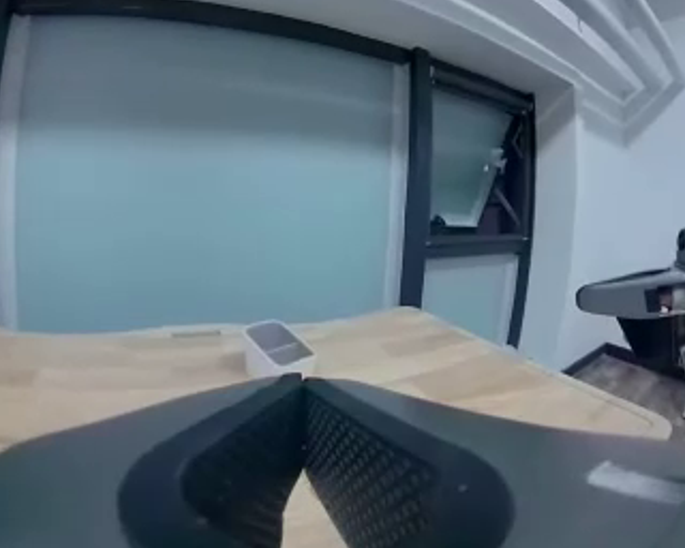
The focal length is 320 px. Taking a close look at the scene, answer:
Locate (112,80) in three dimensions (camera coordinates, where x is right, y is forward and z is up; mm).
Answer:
(-801, 829, 665)

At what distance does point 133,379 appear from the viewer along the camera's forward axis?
53.2 cm

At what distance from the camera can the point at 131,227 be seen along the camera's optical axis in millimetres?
992

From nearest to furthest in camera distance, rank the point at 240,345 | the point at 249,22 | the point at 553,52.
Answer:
the point at 240,345, the point at 249,22, the point at 553,52

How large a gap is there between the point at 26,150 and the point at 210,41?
0.794 metres

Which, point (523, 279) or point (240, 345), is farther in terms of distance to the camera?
point (523, 279)

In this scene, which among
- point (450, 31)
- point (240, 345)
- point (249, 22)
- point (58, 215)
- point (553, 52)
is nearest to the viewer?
point (240, 345)

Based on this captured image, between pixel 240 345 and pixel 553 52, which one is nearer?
pixel 240 345

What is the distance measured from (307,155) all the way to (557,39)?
1.541 m

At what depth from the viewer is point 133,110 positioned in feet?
2.937

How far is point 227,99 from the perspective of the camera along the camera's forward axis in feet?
3.413

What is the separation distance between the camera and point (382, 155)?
4.619 ft

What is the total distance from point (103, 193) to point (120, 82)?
0.411 metres

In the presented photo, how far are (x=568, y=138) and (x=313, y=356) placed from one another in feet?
6.401

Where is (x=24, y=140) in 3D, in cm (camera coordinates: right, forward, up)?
(-109.2, 73.6, 42.7)

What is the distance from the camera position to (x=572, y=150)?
63.63 inches

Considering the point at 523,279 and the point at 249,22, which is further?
the point at 523,279

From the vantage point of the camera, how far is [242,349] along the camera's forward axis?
729mm

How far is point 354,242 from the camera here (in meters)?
1.437

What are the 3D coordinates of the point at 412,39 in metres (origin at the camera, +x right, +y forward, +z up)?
(0.336, 1.194, 1.015)

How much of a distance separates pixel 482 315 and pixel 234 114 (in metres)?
1.790

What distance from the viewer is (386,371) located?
0.689 metres

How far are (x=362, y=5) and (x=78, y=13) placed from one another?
1.056m
